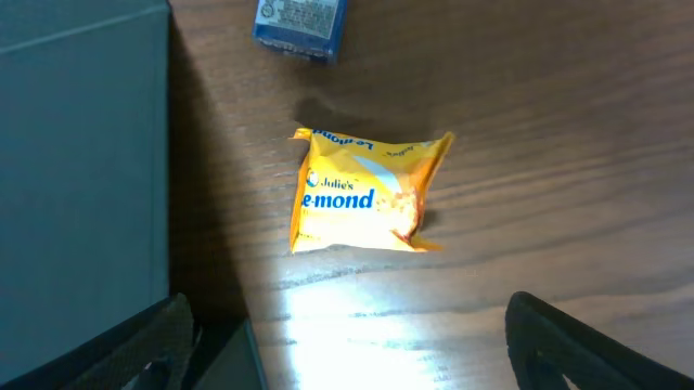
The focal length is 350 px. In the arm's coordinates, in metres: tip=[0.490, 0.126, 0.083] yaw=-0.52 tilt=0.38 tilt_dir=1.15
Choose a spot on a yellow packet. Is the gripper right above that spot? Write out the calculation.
Yellow packet: pixel (364, 178)
Going straight down, the gripper lands at: (351, 251)
Error right in the picture ≈ 0.006 m
Error up in the picture ≈ 0.039 m
Picture right, in the arm's axes = (cos(yaw), sin(yaw)) = (cos(-0.52), sin(-0.52)) = (0.868, -0.497)
Picture up, in the arm's axes = (-sin(yaw), cos(yaw)) = (0.497, 0.868)
Move = error right × picture right + error up × picture up = 0.006 × (0.868, -0.497) + 0.039 × (0.497, 0.868) = (0.025, 0.031) m
New position = tip + move = (0.490, 0.126) + (0.025, 0.031) = (0.515, 0.157) m
Length of the move = √(0.025² + 0.031²) = 0.040 m
Lined up (within 0.02 m)? 0.040 ≥ 0.02, so no
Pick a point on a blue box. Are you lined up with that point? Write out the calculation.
Blue box: pixel (297, 26)
Going straight down, the gripper lands at: (351, 251)
Error right in the picture ≈ -0.024 m
Error up in the picture ≈ 0.106 m
Picture right, in the arm's axes = (cos(yaw), sin(yaw)) = (cos(-0.52), sin(-0.52)) = (0.868, -0.497)
Picture up, in the arm's axes = (-sin(yaw), cos(yaw)) = (0.497, 0.868)
Move = error right × picture right + error up × picture up = -0.024 × (0.868, -0.497) + 0.106 × (0.497, 0.868) = (0.032, 0.104) m
New position = tip + move = (0.490, 0.126) + (0.032, 0.104) = (0.522, 0.230) m
Length of the move = √(0.032² + 0.104²) = 0.109 m
Lined up (within 0.02 m)? 0.109 ≥ 0.02, so no
